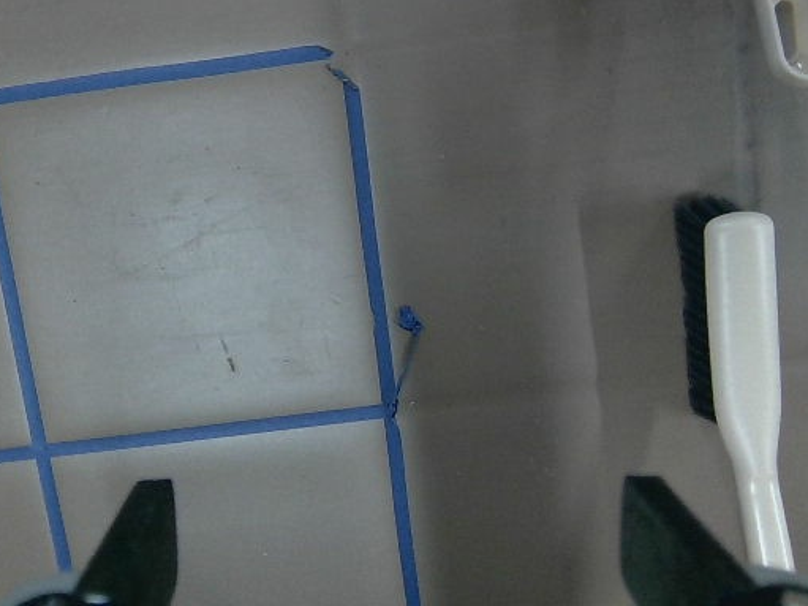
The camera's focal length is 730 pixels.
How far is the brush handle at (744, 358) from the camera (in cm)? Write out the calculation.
Physical size ≈ 21.5 cm
Edge pixels: (736, 212), (757, 563)
Size in pixels = √((757 - 736)² + (563 - 212)²) = 352 px
Depth = focal length · physical size / size in pixels = 730 · 21.5 / 352 = 44.6 cm
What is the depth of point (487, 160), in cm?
46.8
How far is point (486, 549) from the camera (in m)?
0.508
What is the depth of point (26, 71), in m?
0.465
